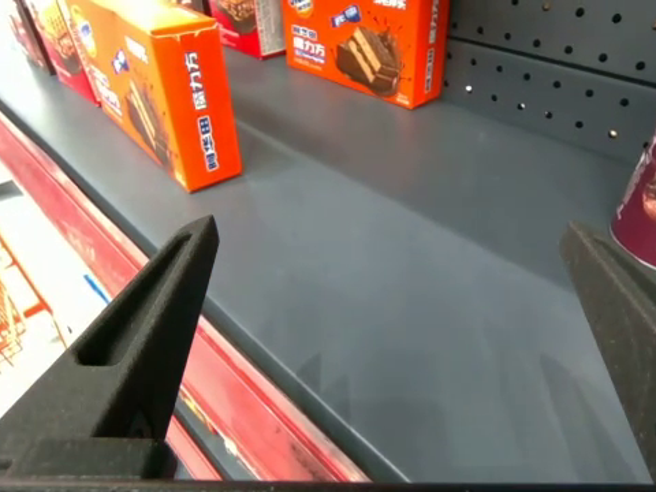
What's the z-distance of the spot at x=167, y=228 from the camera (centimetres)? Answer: 28.6 centimetres
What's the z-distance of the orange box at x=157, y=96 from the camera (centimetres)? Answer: 29.3 centimetres
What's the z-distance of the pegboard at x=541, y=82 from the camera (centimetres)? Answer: 38.0 centimetres
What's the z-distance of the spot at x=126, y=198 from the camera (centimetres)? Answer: 31.7 centimetres
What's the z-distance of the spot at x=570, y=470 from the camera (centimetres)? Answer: 15.6 centimetres
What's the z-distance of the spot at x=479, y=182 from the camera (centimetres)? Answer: 31.3 centimetres
